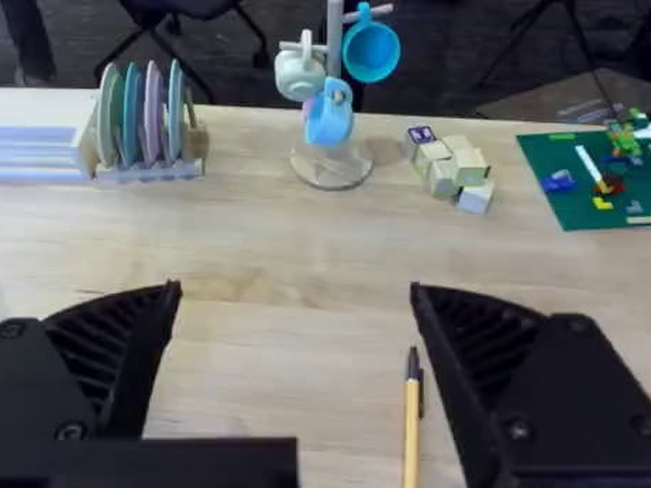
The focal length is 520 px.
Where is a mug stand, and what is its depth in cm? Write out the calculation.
Position in the image: (330, 168)
Edge pixels: (294, 169), (372, 162)
Apparent size = √((372 - 294)² + (169 - 162)²) = 78 px
True size ≈ 9.7 cm
Depth = focal length × true size / apparent size = 520 × 9.7 / 78 = 64.7 cm
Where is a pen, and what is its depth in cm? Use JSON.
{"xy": [414, 373], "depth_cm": 46.0}
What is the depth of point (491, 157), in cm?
65.0
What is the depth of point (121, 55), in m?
2.274
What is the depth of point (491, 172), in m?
0.633
